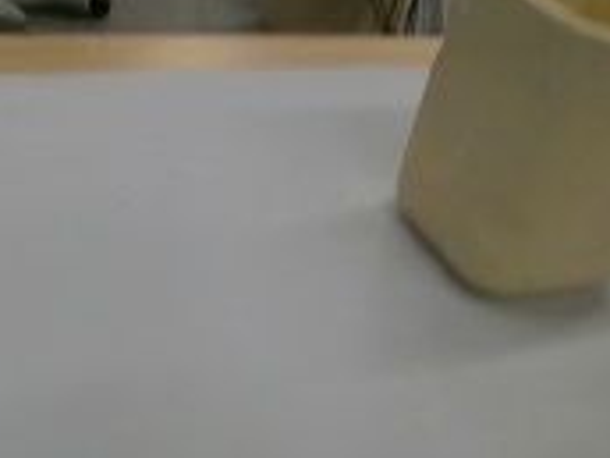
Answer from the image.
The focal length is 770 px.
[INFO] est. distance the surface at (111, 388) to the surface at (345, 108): 24.1 cm
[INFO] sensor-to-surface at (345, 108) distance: 42.6 cm
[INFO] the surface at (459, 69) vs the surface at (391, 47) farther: the surface at (391, 47)
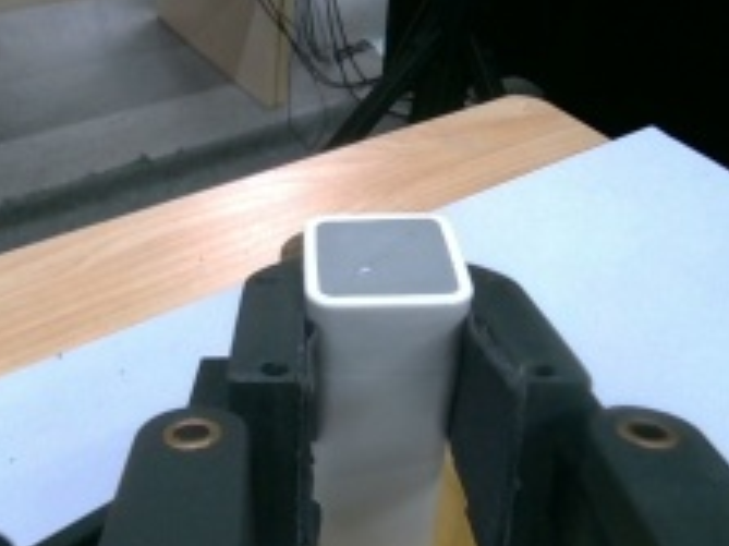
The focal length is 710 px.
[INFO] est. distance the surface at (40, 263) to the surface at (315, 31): 141.5 cm
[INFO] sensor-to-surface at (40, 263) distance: 34.5 cm
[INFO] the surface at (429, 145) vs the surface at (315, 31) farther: the surface at (315, 31)
